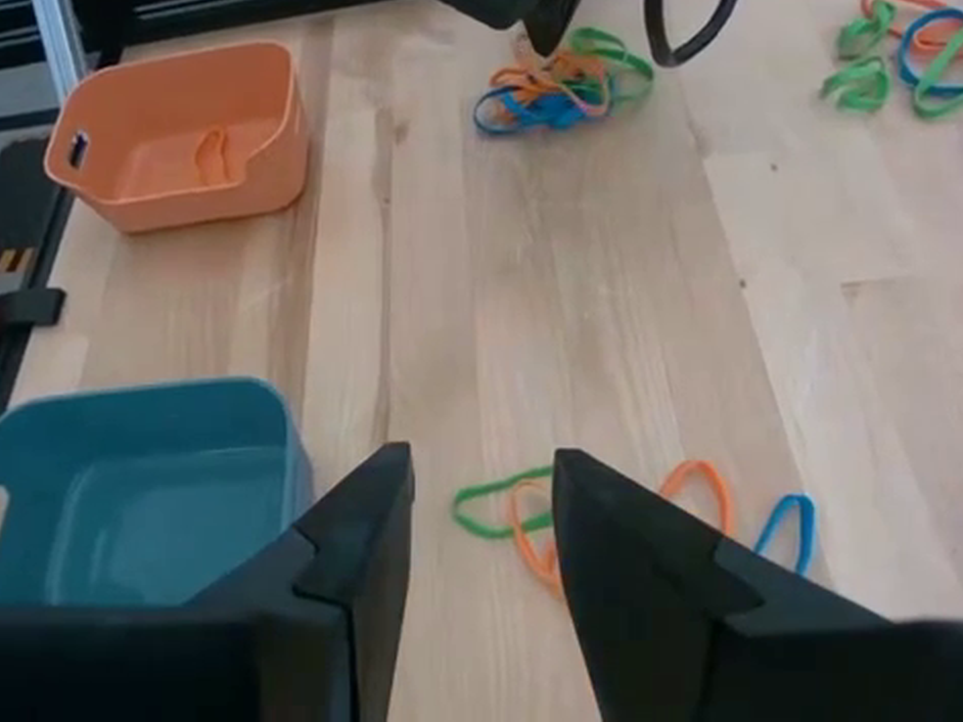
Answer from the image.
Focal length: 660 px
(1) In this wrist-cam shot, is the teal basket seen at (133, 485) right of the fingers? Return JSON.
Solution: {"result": false}
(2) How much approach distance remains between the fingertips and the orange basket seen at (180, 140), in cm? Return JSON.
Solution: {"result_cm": 39.7}
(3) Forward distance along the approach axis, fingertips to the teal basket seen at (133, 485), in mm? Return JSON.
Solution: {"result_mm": 203}
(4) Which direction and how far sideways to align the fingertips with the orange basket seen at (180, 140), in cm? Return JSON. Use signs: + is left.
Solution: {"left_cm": 18.5}
